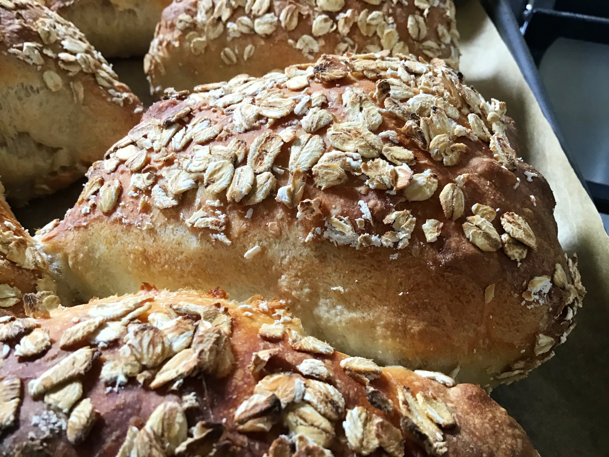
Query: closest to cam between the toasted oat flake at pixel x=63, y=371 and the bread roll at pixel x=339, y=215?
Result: the toasted oat flake
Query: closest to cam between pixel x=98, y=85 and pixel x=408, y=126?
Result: pixel x=408, y=126
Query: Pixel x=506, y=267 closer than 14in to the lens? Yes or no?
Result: yes
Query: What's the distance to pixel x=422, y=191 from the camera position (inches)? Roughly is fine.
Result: 6in
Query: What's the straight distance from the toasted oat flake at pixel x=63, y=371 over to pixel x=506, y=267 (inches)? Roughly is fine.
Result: 3in
